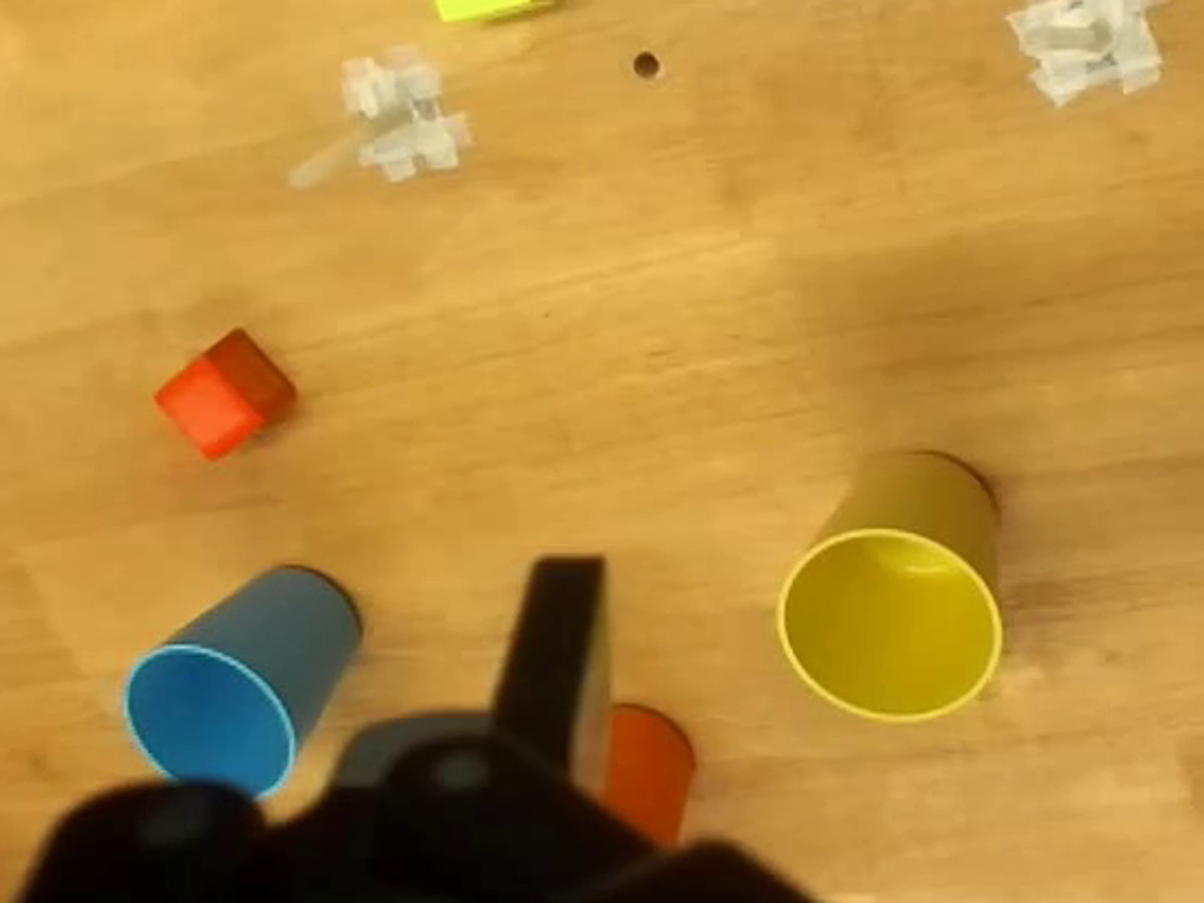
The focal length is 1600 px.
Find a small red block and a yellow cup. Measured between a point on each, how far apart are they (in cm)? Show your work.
Small red block: at (223, 392), depth ≈ 64.1 cm
Yellow cup: at (893, 627), depth ≈ 60.4 cm
Gap across the image ≈ 28.0 cm
Depth gap = 64.1 - 60.4 = 3.7 cm
Straight-line distance = √(gap across the image² + depth gap²) = √(28.0² + 3.7²) = 28.2 cm
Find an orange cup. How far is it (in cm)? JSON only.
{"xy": [647, 773], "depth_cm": 65.8}
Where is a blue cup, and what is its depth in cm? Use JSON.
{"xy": [242, 684], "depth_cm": 69.6}
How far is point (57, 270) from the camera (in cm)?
67.1
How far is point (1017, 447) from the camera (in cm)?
59.7
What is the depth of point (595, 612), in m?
0.145
